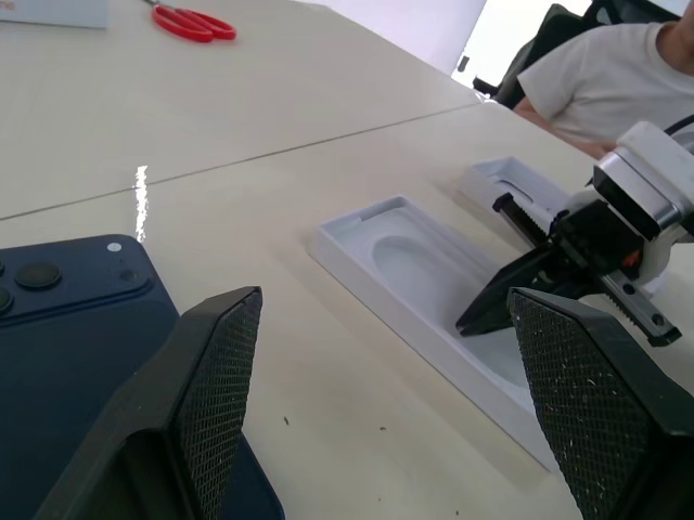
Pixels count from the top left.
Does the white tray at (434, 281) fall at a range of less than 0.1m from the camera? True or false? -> False
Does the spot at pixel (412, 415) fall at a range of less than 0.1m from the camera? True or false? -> False
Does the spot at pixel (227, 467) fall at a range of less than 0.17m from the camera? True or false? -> True
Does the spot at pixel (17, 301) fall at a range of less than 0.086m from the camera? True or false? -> False
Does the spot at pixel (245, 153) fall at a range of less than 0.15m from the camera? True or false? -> False
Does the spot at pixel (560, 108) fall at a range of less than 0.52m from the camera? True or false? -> False
